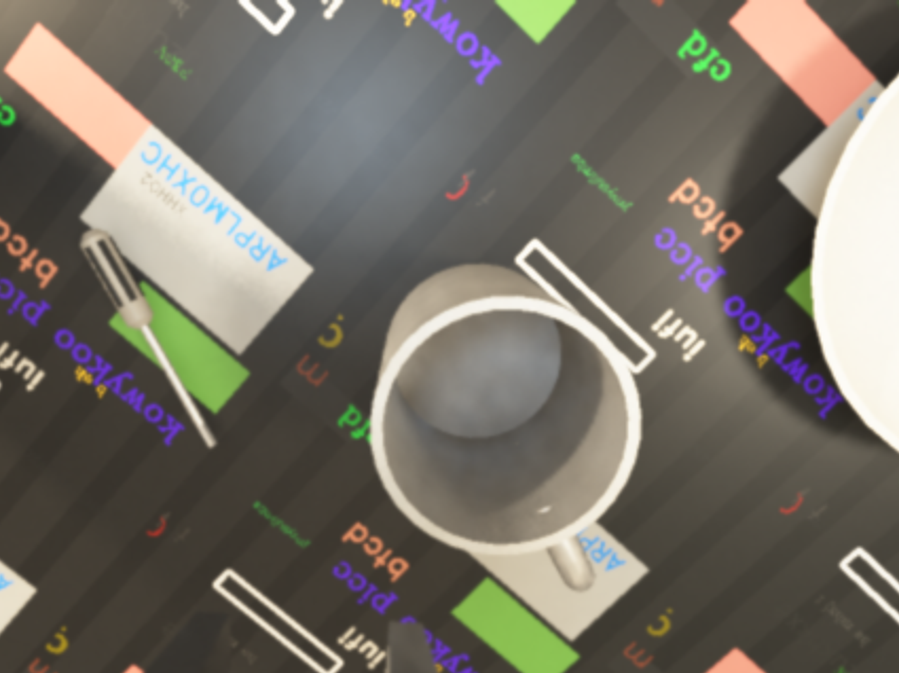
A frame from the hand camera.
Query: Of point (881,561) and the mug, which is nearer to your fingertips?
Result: the mug
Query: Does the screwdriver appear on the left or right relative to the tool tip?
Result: left
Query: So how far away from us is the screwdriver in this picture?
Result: approx. 30.6cm
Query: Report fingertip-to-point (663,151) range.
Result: approx. 24.9cm
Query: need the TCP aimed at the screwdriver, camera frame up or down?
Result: up
